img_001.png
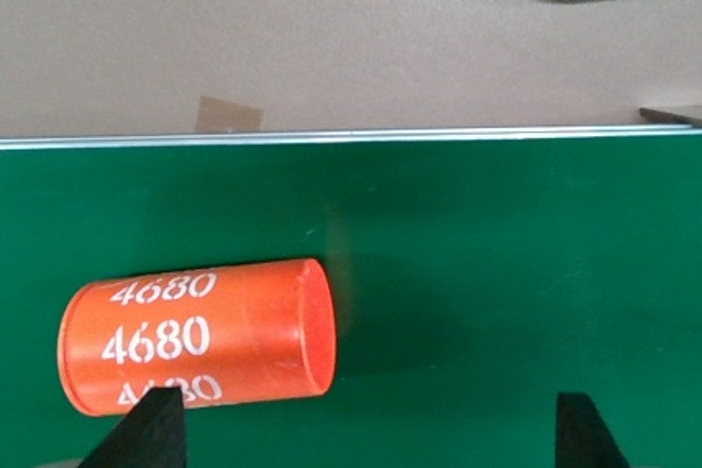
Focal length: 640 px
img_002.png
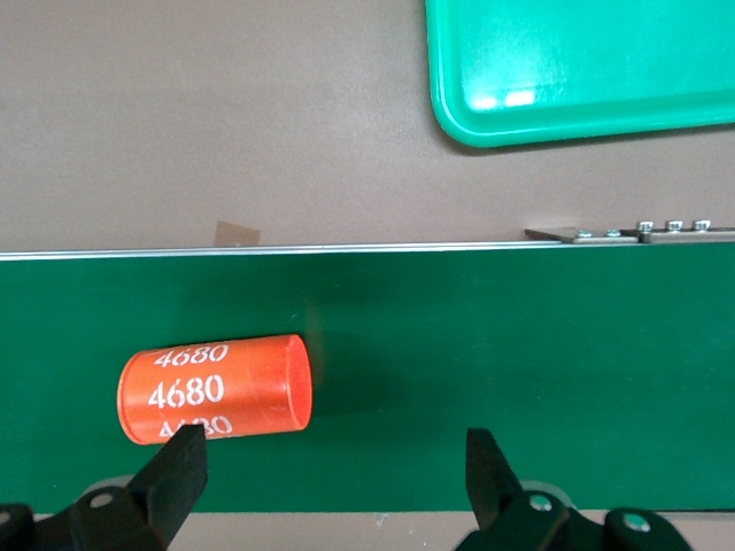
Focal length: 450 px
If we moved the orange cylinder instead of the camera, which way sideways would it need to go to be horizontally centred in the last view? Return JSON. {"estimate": "right"}
